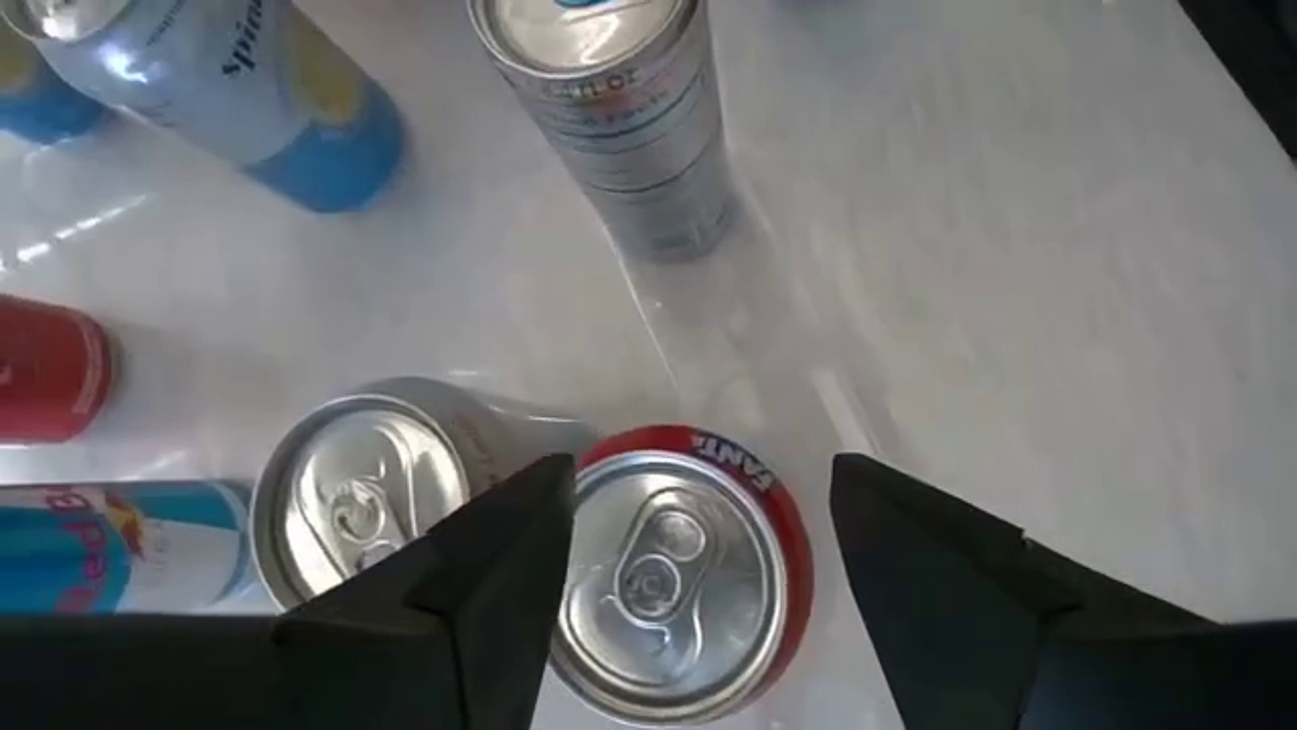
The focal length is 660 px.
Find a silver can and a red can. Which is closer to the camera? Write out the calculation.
Silver can: at (604, 63), depth ≈ 14.6 cm
Red can: at (55, 347), depth ≈ 28.3 cm
Depths: 14.6 < 28.3
Closer to the camera: silver can
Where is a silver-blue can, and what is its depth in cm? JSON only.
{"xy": [227, 69], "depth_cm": 20.5}
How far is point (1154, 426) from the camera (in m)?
0.235
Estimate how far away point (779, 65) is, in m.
0.275
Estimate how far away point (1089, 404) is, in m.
0.239
